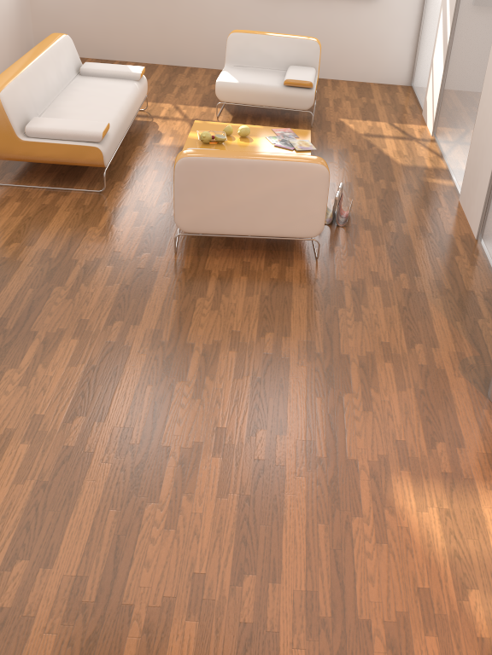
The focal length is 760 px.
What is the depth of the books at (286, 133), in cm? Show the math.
Edges: (271, 128), (298, 137)
Actual size ≈ 24.2 cm
Size in the image = sqrt((298 - 271)^2 + (137 - 128)^2) = 28 px
Distance = focal length * actual size / size in the image = 760 * 24.2 / 28 = 656.9 cm
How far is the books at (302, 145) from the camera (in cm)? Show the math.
Edges: (289, 141), (316, 149)
Actual size ≈ 22.6 cm
Size in the image = sqrt((316 - 289)^2 + (149 - 141)^2) = 28 px
Distance = focal length * actual size / size in the image = 760 * 22.6 / 28 = 613.4 cm
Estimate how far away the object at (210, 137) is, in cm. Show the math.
Edges: (198, 137), (226, 137)
Actual size ≈ 23.0 cm
Size in the image = 226 - 198 = 28 px
Distance = focal length * actual size / size in the image = 760 * 23.0 / 28 = 624.3 cm
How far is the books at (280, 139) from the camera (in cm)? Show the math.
Edges: (265, 136), (297, 139)
Actual size ≈ 26.4 cm
Size in the image = sqrt((297 - 265)^2 + (139 - 136)^2) = 32 px
Distance = focal length * actual size / size in the image = 760 * 26.4 / 32 = 627.0 cm
